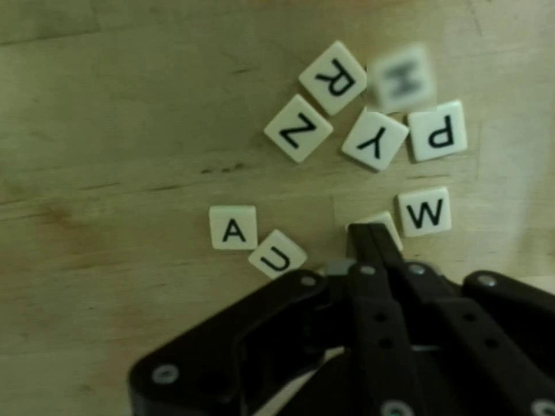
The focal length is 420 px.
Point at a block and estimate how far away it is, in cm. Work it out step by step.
Pixel: (335, 77)
Opposite edges: (314, 97), (356, 60)
Size in pixels = √((356 − 314)² + (97 − 60)²) = 56 px
Physical size ≈ 1.9 cm
Distance from the camera = focal length × physical size ÷ size in pixels = 420 × 1.9 ÷ 56 = 14.2 cm
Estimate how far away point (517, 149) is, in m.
0.158
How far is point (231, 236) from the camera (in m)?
0.174
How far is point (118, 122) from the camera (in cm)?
15.9
